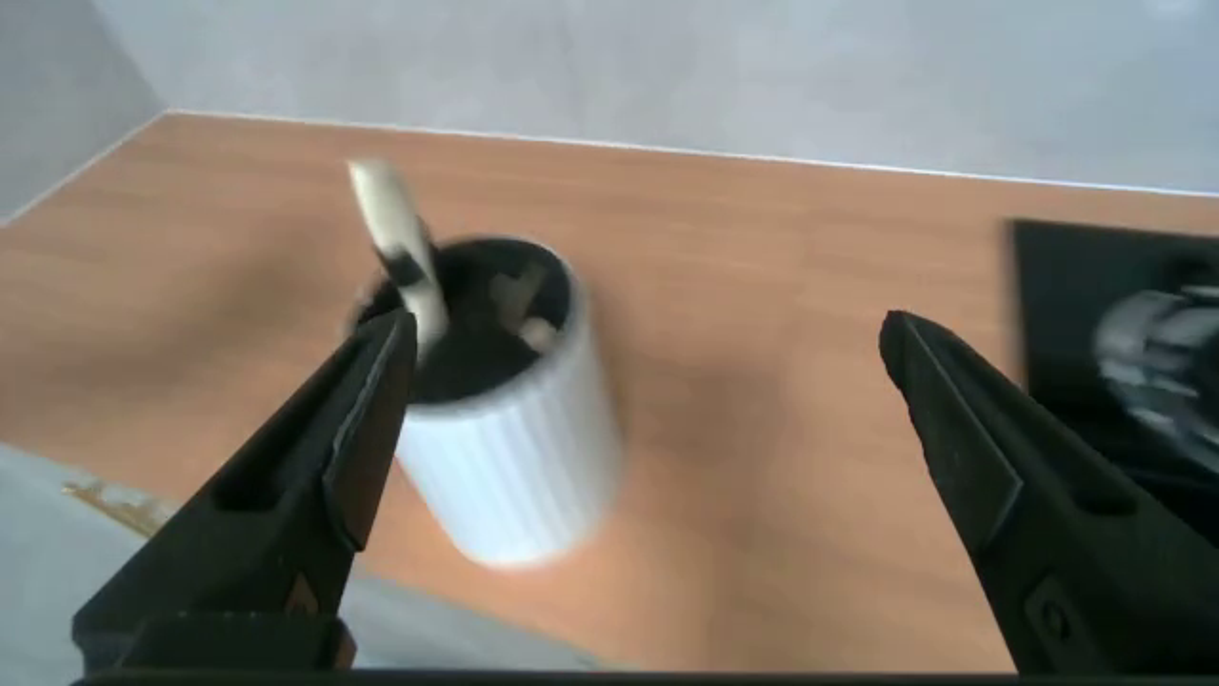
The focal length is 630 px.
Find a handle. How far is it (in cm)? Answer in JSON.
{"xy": [389, 225], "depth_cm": 30.9}
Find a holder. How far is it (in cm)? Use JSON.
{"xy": [503, 429], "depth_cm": 36.0}
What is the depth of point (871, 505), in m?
0.45
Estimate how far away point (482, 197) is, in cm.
77.1
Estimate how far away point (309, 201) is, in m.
0.84
